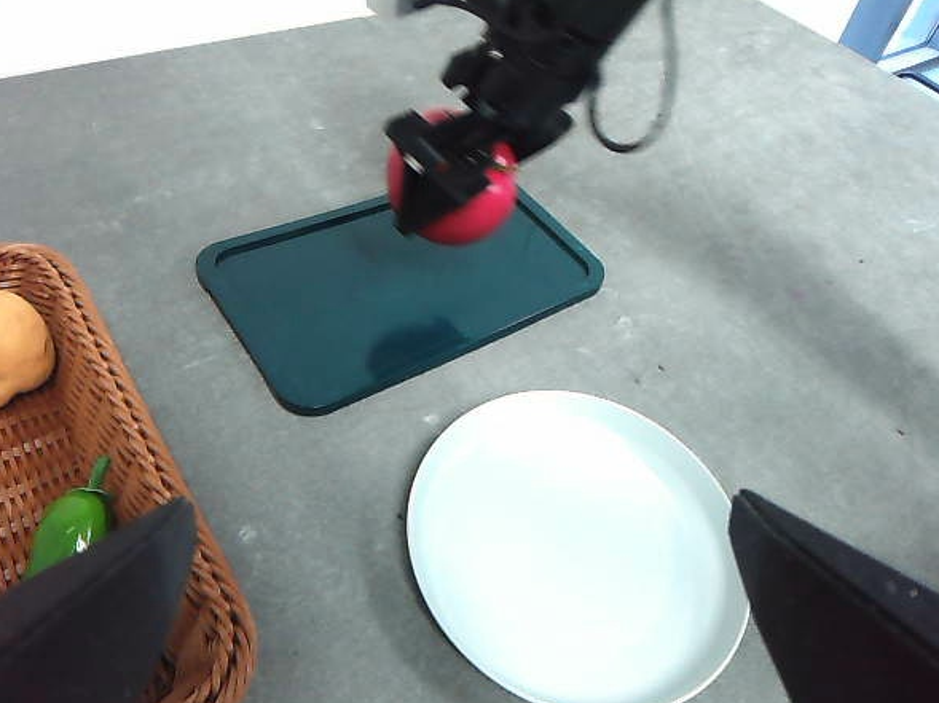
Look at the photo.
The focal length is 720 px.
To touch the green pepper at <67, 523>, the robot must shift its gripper 177mm to the left, 118mm down and 169mm forward.
